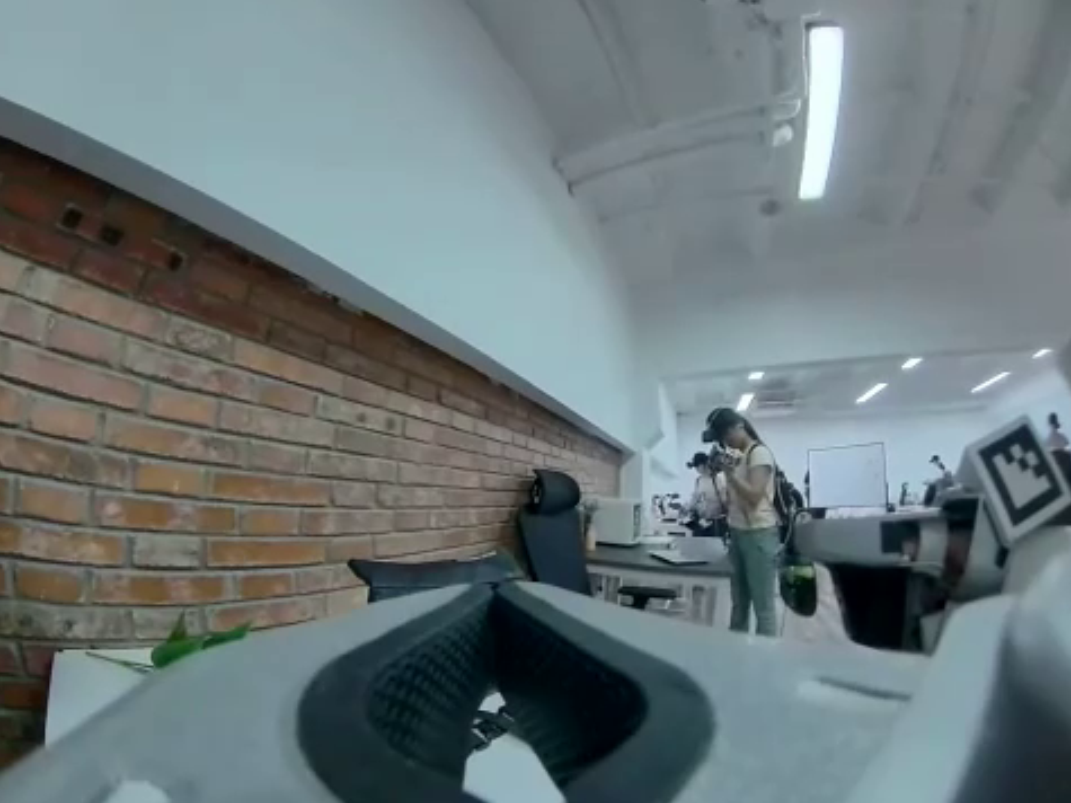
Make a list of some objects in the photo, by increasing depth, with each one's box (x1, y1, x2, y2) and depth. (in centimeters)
- black office chair: [347, 553, 523, 602]; 41.7 cm
- black office chair: [519, 469, 679, 609]; 124.7 cm
- white microwave: [593, 496, 645, 546]; 176.9 cm

